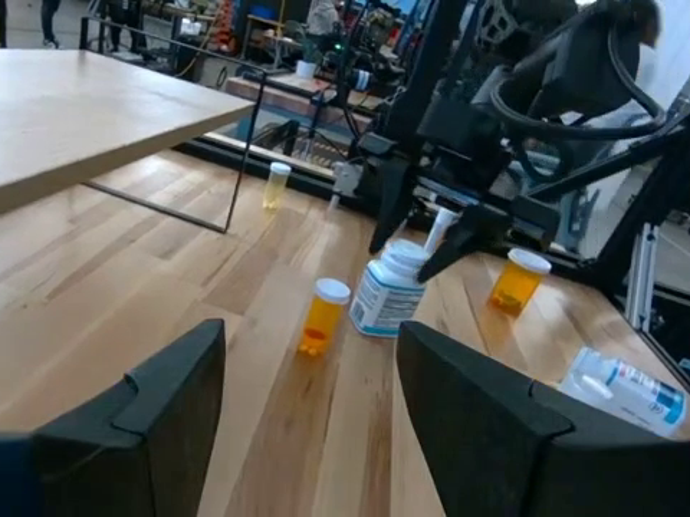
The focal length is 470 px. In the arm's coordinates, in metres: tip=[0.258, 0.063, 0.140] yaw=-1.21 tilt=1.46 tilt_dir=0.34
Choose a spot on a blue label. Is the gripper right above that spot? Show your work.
Blue label: pixel (391, 296)
Where the gripper would land: below the image
Gap right in the image ~ 0.114 m
Gap up in the image ~ 0.249 m
Image right, in the arm's axes = (cos(yaw), sin(yaw)) = (cos(-1.21), sin(-1.21)) = (0.353, -0.936)
Image up, in the arm's axes = (-sin(yaw), cos(yaw)) = (0.936, 0.353)
Move = gap right * image right + gap up * image up = 0.114 * (0.353, -0.936) + 0.249 * (0.936, 0.353) = (0.273, -0.019) m
Goal = tip + move = (0.258, 0.063) + (0.273, -0.019) = (0.531, 0.044) m
Length of the move = sqrt(0.273**2 + (-0.019)**2) = 0.274 m
Lined up (within 0.02 m)? 0.274 >= 0.02, so no
